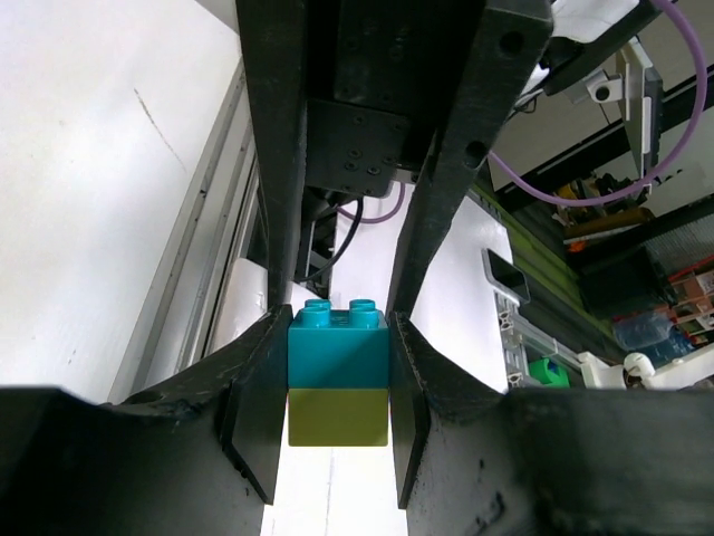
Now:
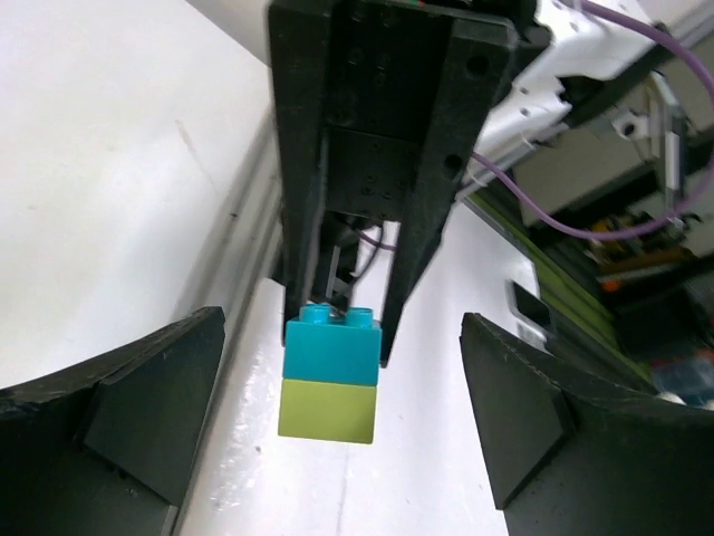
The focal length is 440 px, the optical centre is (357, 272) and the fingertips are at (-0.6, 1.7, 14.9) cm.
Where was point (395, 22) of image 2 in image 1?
out of view
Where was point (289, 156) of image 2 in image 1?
[266, 135]
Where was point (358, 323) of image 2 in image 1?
[364, 322]
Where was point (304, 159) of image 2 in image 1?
[282, 137]
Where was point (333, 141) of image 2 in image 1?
[311, 114]
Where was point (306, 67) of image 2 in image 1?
[282, 35]
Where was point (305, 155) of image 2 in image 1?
[283, 133]
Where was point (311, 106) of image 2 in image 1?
[289, 79]
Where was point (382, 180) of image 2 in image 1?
[367, 155]
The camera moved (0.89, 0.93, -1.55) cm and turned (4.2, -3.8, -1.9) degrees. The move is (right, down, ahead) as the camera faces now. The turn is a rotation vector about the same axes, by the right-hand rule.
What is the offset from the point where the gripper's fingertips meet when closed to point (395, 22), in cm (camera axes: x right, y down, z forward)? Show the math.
Same point in image 1: out of view, so can't triangulate
Depth ≈ 14.6 cm
Right of the camera = (x − centre x) × depth / focal length = (395 − 357) × 14.6 / 440 = 1.3 cm
Down from the camera = (y − centre y) × depth / focal length = (22 − 272) × 14.6 / 440 = -8.3 cm
Offset = (right, down, depth) − fingertips = (1.3, -8.3, 14.6) − (-0.6, 1.7, 14.9) = (1.9, -10.0, -0.3) cm
Is that point where the fingertips would close? no
